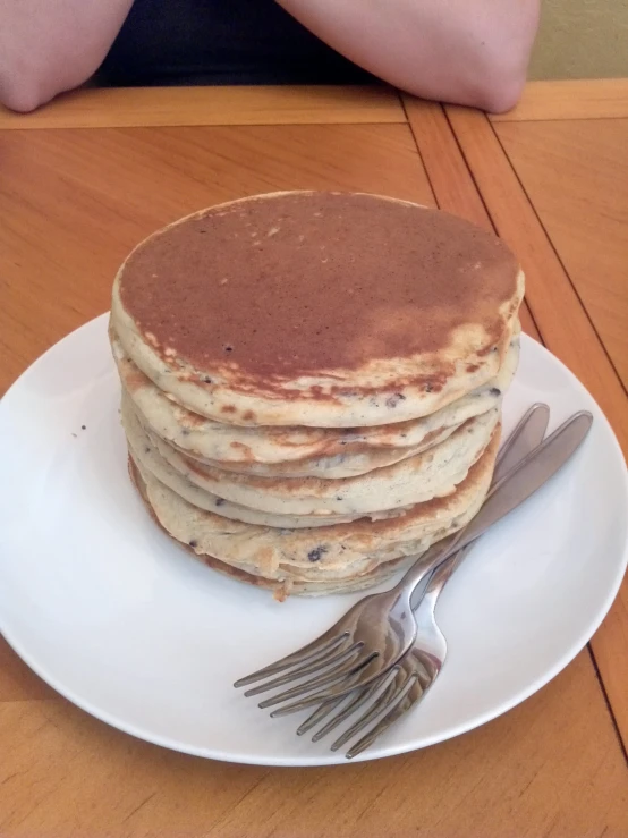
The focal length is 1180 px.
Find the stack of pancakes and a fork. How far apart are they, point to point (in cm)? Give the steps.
Stack of pancakes: at (314, 382), depth ≈ 43.7 cm
Fork: at (391, 610), depth ≈ 46.1 cm
Difference across the image ≈ 9.3 cm
Depth difference = 46.1 - 43.7 = 2.4 cm
Total distance = √(difference across the image² + depth difference²) = √(9.3² + 2.4²) = 9.6 cm
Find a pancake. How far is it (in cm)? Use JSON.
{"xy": [319, 309], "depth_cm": 46.2}
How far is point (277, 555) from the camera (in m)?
0.467
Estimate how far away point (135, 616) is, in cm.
46.4
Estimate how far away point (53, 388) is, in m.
0.558
